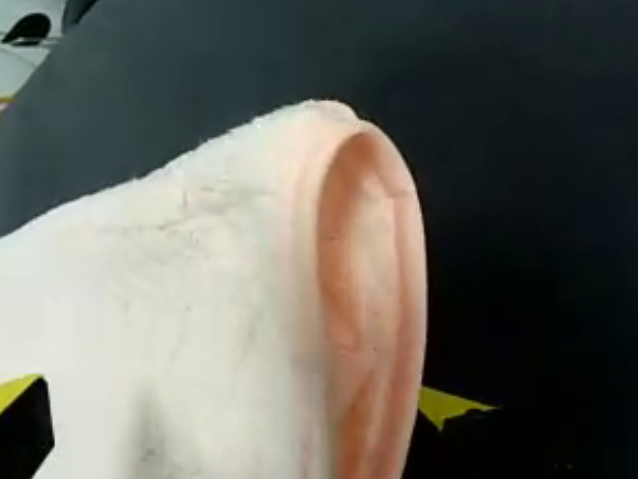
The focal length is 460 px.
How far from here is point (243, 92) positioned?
0.17m

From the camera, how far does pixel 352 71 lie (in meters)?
0.14

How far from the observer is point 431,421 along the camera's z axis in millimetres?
86

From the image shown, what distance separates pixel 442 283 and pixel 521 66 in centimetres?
5.8

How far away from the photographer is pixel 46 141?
0.33 metres

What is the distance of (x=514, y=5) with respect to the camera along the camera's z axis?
0.10 metres

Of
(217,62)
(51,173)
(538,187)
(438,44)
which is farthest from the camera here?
(51,173)

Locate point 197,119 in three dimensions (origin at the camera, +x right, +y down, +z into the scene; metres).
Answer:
(-0.050, -0.051, 0.186)

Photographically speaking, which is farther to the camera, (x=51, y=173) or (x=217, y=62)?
(x=51, y=173)

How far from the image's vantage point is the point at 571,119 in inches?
3.69

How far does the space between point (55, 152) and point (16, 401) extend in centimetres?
28.8

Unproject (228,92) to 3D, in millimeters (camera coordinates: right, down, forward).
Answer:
(-35, -59, 175)

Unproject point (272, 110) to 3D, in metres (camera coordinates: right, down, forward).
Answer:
(-0.016, -0.046, 0.158)

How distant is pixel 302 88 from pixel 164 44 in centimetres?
11.2

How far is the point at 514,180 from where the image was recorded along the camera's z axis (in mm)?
102

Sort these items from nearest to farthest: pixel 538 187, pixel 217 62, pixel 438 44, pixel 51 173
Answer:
pixel 538 187 → pixel 438 44 → pixel 217 62 → pixel 51 173

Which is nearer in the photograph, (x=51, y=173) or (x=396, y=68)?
(x=396, y=68)

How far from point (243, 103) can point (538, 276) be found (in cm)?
12.2

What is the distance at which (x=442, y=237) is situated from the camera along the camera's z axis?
0.370ft

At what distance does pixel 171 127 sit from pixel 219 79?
3.6 centimetres

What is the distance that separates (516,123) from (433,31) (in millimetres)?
38

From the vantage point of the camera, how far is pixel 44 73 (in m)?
0.37

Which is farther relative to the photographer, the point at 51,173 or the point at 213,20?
the point at 51,173
